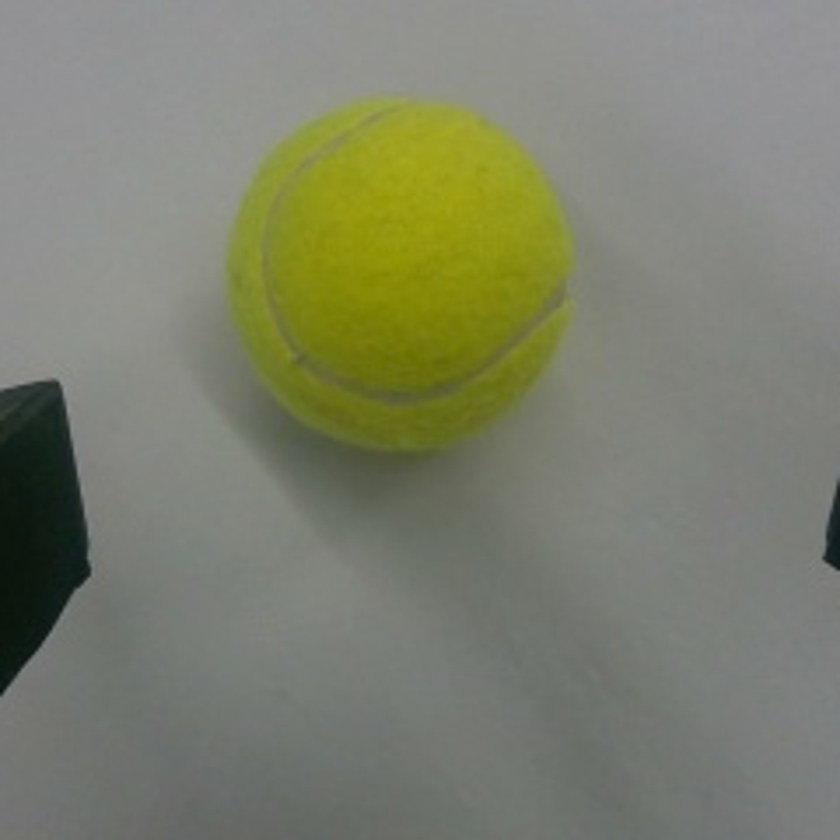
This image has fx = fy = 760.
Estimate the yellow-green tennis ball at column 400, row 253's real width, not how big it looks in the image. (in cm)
5.8 centimeters
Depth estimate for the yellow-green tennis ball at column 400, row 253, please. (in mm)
118 millimeters
